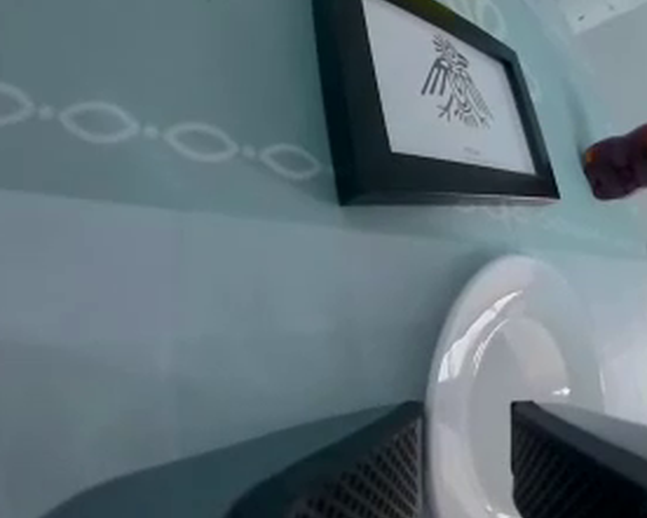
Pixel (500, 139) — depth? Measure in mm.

approximately 167 mm

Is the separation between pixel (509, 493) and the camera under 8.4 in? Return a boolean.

true

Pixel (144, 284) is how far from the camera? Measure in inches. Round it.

approximately 3 in

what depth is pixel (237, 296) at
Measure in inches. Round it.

approximately 4 in

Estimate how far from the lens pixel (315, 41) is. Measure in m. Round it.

approximately 0.13 m

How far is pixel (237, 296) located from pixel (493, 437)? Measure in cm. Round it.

approximately 11 cm

